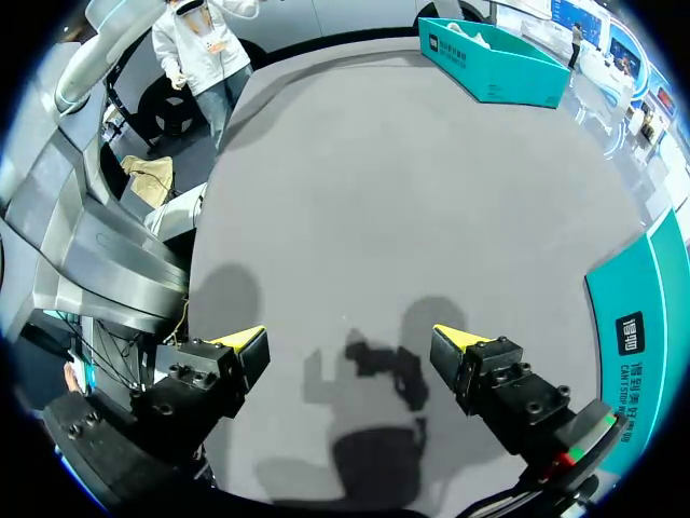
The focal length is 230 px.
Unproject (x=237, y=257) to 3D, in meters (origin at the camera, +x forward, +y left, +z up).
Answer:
(0.313, 0.168, -0.013)

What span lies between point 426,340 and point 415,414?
0.088m

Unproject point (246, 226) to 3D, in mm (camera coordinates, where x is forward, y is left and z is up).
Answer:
(334, 164, 35)

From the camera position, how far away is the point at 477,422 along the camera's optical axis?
171 mm

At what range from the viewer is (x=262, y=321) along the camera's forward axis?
267 mm

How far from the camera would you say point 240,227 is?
13.19 inches

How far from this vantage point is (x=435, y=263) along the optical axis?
0.848 feet

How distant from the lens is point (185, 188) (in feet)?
5.088

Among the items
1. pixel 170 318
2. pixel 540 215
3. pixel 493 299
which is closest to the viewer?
pixel 493 299

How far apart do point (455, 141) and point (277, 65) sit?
804mm

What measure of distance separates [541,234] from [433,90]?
0.391 m

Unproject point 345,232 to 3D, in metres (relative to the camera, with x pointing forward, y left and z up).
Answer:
(0.297, 0.006, 0.021)

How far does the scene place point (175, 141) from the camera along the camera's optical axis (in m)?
2.087

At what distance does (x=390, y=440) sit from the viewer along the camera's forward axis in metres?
0.183

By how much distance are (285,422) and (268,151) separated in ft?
1.479

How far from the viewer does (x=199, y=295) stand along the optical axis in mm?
299

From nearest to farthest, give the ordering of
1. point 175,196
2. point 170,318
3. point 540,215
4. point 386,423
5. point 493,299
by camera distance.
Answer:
point 386,423, point 493,299, point 540,215, point 170,318, point 175,196

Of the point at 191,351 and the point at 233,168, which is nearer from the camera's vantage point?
the point at 191,351

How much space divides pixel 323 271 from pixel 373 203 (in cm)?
11.4

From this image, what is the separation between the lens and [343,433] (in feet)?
0.640

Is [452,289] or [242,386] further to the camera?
[452,289]

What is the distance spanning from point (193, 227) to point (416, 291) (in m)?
0.757

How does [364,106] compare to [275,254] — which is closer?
[275,254]
